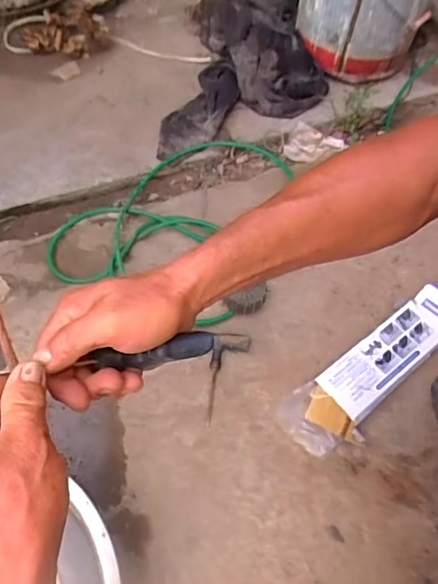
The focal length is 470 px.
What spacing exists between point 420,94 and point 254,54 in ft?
1.329

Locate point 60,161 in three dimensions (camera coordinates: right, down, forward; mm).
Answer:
(-323, -266, 964)

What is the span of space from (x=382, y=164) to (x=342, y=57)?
821 millimetres

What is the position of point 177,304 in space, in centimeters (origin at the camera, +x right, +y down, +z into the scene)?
(-2.8, 0.9, 32.5)

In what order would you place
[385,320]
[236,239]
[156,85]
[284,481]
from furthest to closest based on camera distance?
[156,85], [385,320], [284,481], [236,239]

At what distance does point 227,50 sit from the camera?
1.142m

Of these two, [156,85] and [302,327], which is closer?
[302,327]

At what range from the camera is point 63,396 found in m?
0.319

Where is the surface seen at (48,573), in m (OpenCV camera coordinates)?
(-0.083, 0.138, 0.233)

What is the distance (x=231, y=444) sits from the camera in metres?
0.663

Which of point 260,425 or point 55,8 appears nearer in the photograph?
point 260,425

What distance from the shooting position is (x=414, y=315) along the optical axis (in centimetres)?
73.9

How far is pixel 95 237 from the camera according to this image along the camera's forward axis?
863 mm

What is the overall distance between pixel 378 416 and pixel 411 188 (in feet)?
1.384

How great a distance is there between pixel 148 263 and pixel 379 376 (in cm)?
42.3

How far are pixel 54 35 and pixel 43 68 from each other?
0.100m

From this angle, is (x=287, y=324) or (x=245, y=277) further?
(x=287, y=324)

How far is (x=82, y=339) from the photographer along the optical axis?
303mm

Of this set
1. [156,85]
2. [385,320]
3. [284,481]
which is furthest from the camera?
[156,85]

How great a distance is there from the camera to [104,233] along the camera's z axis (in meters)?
0.864

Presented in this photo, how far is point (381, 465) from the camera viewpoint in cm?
65.1

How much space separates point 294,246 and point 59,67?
1040 millimetres

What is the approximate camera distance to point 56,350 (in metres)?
0.303
